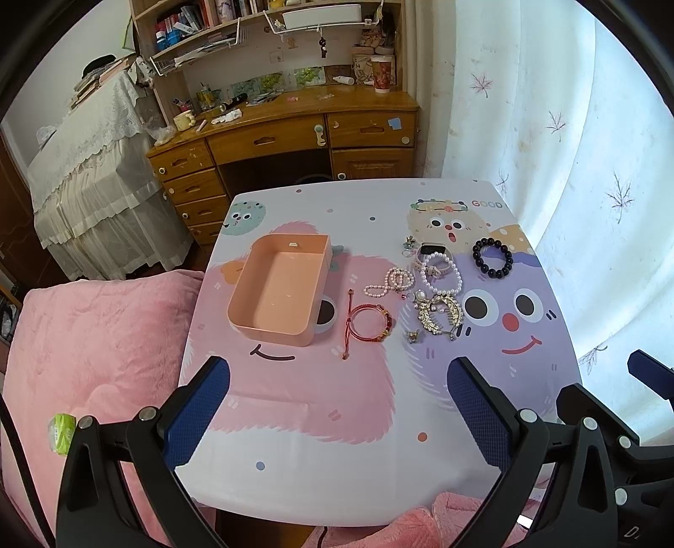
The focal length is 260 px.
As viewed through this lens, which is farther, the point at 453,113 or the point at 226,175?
the point at 226,175

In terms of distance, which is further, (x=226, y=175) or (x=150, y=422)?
(x=226, y=175)

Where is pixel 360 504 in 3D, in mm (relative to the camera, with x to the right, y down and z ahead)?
(31, 270, 236)

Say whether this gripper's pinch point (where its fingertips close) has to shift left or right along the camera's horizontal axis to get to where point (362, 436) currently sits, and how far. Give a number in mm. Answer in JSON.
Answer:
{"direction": "right", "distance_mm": 34}

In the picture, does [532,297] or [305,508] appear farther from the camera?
[532,297]

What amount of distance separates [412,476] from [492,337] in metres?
0.232

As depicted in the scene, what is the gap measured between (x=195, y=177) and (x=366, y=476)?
48.78 inches

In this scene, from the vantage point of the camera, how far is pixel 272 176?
138.5 centimetres

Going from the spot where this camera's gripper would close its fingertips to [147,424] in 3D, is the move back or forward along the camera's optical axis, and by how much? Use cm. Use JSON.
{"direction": "back", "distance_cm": 7.3}

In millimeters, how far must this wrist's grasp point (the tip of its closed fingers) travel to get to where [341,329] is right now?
248

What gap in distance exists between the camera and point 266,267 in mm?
450

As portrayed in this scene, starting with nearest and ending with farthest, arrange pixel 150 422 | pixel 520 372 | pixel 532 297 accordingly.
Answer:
pixel 150 422 < pixel 520 372 < pixel 532 297

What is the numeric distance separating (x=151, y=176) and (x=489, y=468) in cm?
159.0

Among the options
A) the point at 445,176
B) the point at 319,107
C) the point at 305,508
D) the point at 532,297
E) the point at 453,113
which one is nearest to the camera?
the point at 305,508

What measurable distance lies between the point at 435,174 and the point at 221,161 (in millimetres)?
853

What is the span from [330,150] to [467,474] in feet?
3.453

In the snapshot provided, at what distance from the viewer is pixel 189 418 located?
7.2 centimetres

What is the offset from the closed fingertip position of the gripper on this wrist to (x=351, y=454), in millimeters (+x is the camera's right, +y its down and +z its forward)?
(20, 177, 146)

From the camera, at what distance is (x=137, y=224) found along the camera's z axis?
1058 mm

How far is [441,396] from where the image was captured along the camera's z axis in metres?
0.304

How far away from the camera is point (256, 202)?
575 mm

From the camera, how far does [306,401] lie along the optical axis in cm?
32.1

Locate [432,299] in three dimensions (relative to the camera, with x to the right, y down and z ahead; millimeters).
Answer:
(148, 21, 377)

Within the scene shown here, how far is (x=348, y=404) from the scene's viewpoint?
0.315 meters

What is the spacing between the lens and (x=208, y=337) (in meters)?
0.389

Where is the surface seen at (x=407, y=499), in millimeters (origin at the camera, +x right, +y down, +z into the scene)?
(89, 265, 232)

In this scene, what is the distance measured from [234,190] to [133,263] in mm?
889
